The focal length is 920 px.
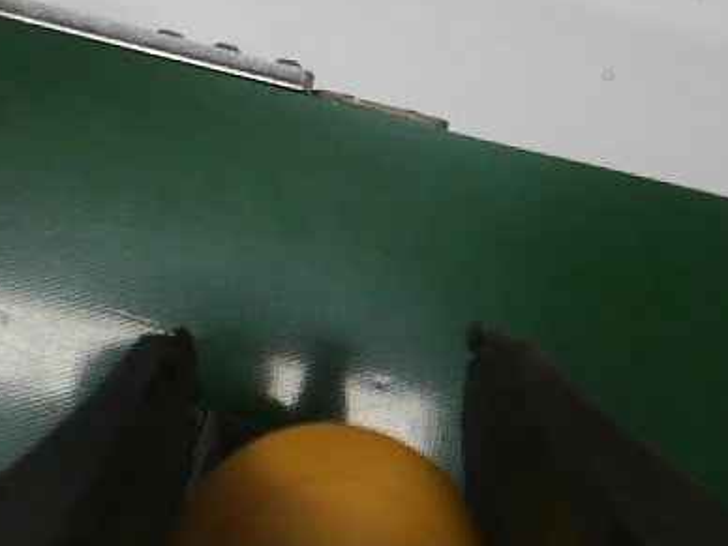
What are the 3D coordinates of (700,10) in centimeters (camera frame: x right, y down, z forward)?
(11.0, -8.6, 30.1)

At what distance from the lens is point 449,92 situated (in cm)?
28.3

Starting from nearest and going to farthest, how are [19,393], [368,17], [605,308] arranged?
1. [19,393]
2. [605,308]
3. [368,17]

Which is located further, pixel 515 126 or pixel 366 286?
pixel 515 126

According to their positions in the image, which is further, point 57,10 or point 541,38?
point 541,38

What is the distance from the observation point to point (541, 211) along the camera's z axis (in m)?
0.213

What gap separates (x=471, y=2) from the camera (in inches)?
11.35

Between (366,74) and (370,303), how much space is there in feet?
0.332

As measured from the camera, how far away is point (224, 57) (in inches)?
7.99

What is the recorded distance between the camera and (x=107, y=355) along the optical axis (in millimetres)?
194

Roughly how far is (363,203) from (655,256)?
69mm

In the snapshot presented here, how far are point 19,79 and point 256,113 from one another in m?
0.052

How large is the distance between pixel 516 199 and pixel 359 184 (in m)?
0.037

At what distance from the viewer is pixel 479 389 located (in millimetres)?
123

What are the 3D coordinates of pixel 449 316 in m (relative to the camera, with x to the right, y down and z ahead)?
(0.019, 0.009, 0.207)

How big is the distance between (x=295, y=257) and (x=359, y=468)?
0.093m

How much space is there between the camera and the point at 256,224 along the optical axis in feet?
0.662

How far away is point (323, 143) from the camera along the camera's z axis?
20.6 centimetres

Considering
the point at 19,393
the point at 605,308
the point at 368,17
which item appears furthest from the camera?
the point at 368,17

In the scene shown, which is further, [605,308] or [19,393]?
[605,308]

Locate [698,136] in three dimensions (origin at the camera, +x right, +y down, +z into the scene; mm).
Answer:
(106, -44, 295)

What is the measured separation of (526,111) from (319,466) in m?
0.196

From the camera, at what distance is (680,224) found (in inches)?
8.57
